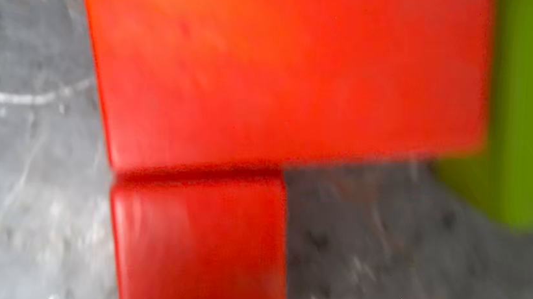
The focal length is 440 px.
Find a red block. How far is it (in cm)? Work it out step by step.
Position in the image: (294, 58)
Edges: (98, 76), (491, 42)
Size in pixels = √((491 − 98)² + (76 − 42)²) = 394 px
Real size ≈ 5.8 cm
Depth = focal length × real size / size in pixels = 440 × 5.8 / 394 = 6.5 cm
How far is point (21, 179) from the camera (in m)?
0.100
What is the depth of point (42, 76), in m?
0.094
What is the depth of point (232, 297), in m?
0.075
